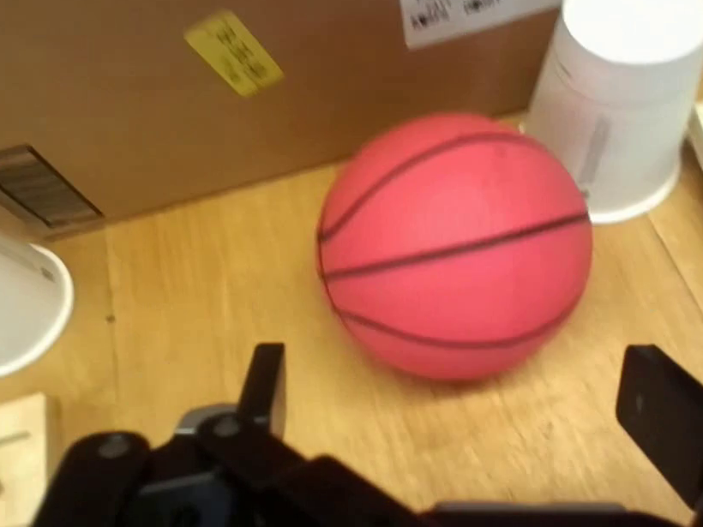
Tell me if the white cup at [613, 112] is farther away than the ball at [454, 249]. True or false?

true

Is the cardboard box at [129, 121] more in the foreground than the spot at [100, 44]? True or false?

false

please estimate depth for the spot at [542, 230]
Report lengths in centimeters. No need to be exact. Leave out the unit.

24

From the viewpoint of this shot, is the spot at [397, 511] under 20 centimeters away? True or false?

true

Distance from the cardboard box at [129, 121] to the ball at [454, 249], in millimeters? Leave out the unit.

188

